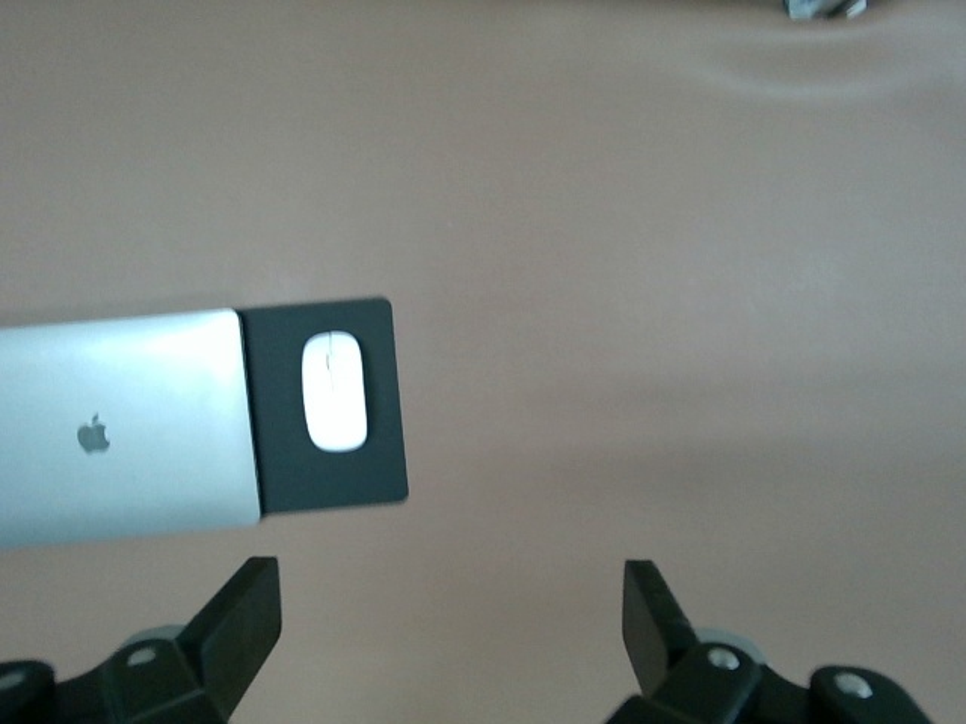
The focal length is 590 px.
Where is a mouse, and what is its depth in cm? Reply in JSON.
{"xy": [334, 388], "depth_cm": 57.8}
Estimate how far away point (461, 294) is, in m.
0.586
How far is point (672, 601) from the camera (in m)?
0.126
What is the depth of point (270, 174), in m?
0.572
